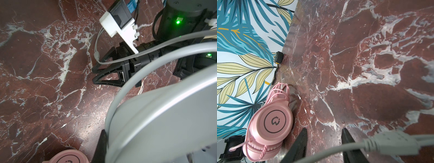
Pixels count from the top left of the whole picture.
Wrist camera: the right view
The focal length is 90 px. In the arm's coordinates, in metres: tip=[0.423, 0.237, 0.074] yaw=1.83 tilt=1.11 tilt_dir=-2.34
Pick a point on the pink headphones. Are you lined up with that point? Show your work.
Pink headphones: pixel (274, 121)
Where the gripper would land, going straight down: (352, 128)
Gap right in the image ≈ -0.194 m
Gap up in the image ≈ 0.011 m
Image right, in the arm's axes = (cos(yaw), sin(yaw)) = (cos(1.83), sin(1.83)) = (-0.256, 0.967)
Image up, in the arm's axes = (-sin(yaw), cos(yaw)) = (-0.967, -0.256)
Move = gap right × image right + gap up × image up = -0.194 × (-0.256, 0.967) + 0.011 × (-0.967, -0.256) = (0.039, -0.190) m
Goal = tip + move = (0.423, 0.237) + (0.039, -0.190) = (0.462, 0.047) m
Length of the move = √(0.039² + (-0.190)²) = 0.194 m
Lined up (within 0.02 m)? 0.194 ≥ 0.02, so no
